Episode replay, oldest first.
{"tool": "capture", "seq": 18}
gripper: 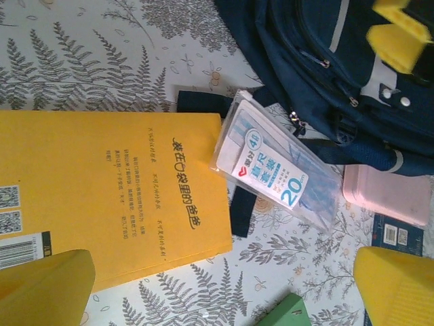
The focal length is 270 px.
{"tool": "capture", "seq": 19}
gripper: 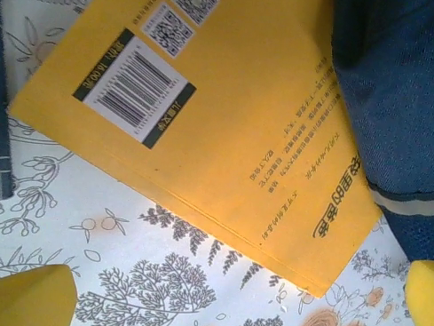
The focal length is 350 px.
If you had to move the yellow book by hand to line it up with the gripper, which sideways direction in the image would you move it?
right
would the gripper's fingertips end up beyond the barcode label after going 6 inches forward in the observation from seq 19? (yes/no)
yes
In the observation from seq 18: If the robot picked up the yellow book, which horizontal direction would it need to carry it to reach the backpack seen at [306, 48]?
right
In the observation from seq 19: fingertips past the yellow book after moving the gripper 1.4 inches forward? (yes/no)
no
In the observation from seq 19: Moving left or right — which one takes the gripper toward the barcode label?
left
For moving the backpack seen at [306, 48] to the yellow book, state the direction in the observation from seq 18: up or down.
down
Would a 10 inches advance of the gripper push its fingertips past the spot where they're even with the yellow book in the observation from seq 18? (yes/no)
yes
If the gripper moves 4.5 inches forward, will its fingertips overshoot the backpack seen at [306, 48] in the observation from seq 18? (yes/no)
no
